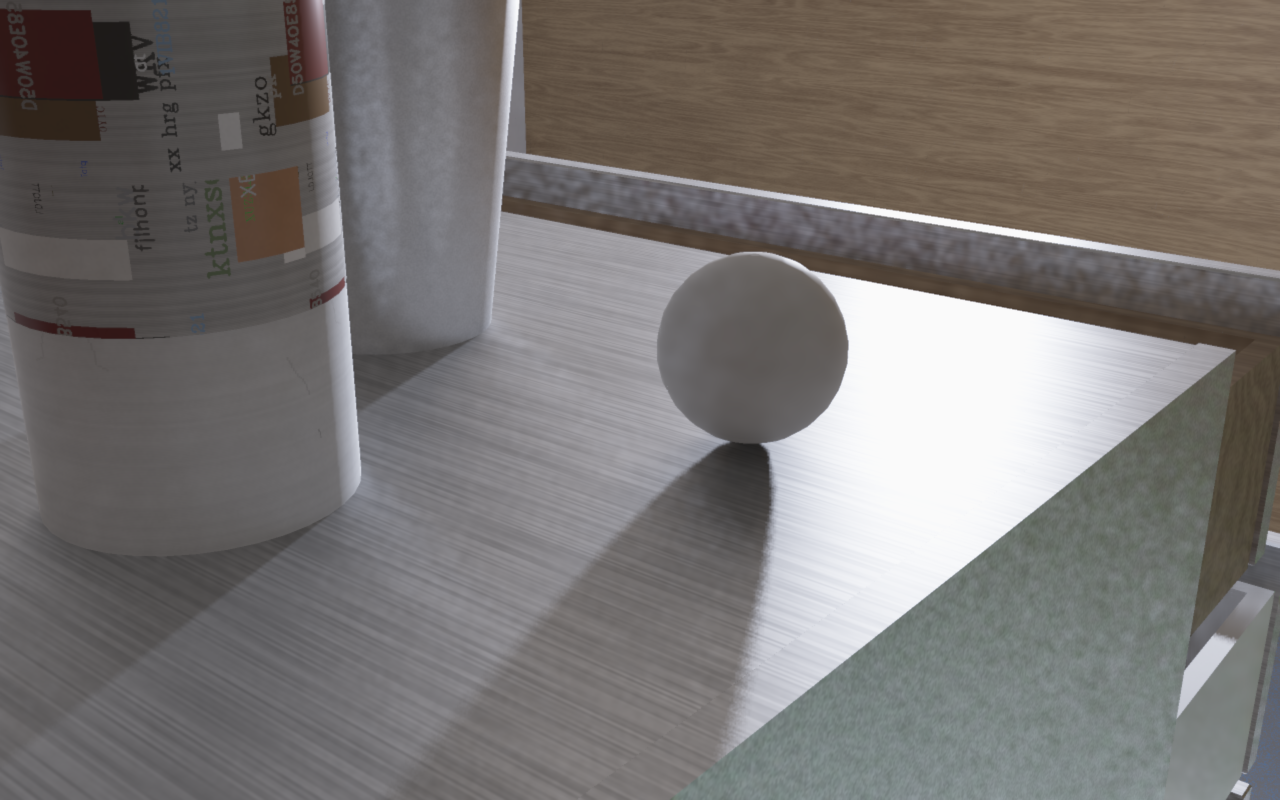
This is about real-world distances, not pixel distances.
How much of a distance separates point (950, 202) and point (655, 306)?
10.427 ft

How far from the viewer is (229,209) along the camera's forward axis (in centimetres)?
22.2

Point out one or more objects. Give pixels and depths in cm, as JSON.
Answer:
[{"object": "ball", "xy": [752, 348], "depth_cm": 26.3}]

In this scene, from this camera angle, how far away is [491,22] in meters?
0.32

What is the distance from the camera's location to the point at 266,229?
0.747 feet

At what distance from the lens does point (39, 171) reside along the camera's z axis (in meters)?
0.22

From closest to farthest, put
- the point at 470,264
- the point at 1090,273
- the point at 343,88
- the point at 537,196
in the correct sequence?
the point at 343,88 → the point at 470,264 → the point at 1090,273 → the point at 537,196

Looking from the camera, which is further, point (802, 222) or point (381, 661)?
point (802, 222)

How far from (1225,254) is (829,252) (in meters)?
2.74

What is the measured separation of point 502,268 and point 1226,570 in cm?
26.3

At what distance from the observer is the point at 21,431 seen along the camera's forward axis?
293mm

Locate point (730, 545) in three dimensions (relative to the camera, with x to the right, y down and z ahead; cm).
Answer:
(1.6, 2.6, 24.2)

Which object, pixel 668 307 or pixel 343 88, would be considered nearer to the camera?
pixel 668 307

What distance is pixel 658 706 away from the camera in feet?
0.64

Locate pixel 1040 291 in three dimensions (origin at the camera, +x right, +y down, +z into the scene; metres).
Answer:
(0.149, -0.040, 0.505)

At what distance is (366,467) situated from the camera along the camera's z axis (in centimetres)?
27.5

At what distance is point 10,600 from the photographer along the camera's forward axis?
223mm

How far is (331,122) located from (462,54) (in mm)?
82
